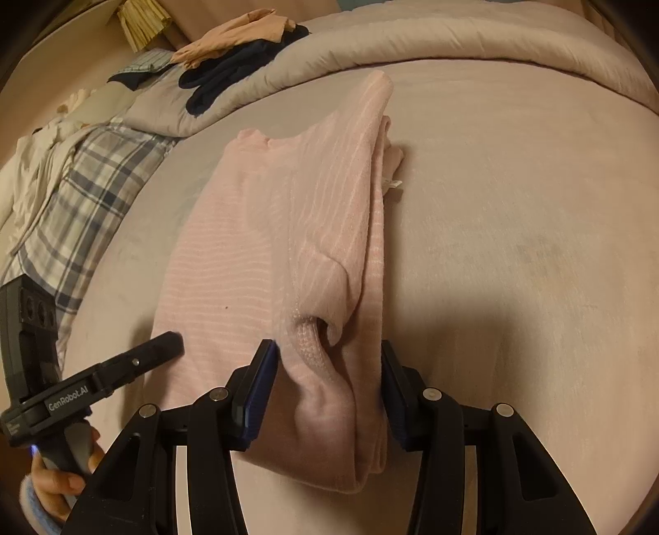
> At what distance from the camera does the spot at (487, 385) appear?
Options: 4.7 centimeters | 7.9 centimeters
7.9 centimeters
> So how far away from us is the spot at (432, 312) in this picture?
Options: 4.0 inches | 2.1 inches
4.0 inches
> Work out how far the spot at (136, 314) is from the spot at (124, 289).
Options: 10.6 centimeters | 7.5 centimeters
7.5 centimeters
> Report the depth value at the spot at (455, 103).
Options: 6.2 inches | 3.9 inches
6.2 inches
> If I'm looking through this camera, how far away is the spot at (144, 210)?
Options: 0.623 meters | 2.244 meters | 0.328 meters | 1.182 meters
0.328 meters
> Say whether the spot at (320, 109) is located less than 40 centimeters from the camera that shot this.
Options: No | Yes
Yes
